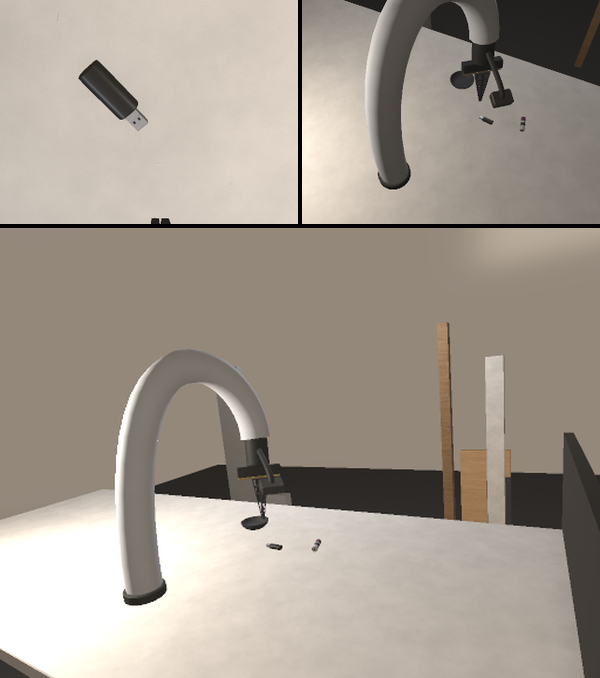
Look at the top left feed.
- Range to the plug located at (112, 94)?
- Maybe 6.9 in.
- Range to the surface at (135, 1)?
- Maybe 6.6 in.
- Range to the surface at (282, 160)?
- Maybe 8.6 in.
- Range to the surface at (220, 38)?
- Maybe 7.1 in.
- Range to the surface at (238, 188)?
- Maybe 8.9 in.
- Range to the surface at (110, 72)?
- Maybe 7.0 in.
